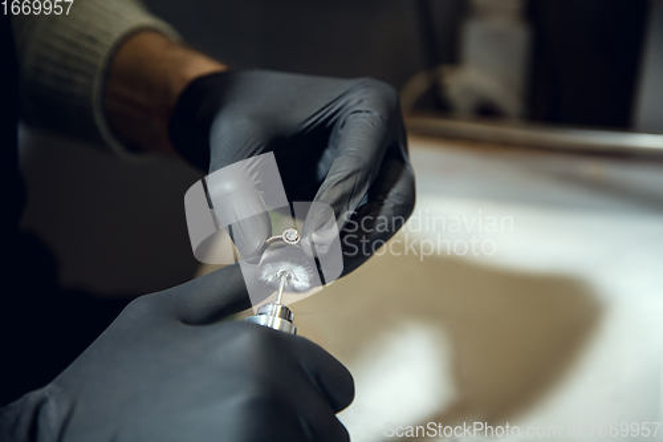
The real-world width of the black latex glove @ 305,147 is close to 10.7 centimetres.
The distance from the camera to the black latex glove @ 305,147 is 35.9 centimetres.
